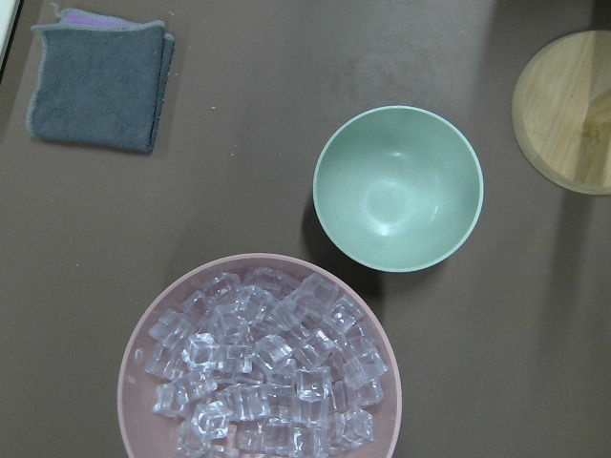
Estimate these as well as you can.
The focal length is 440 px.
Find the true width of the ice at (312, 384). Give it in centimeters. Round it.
3cm, roughly.
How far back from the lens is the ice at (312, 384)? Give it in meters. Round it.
Around 0.35m.
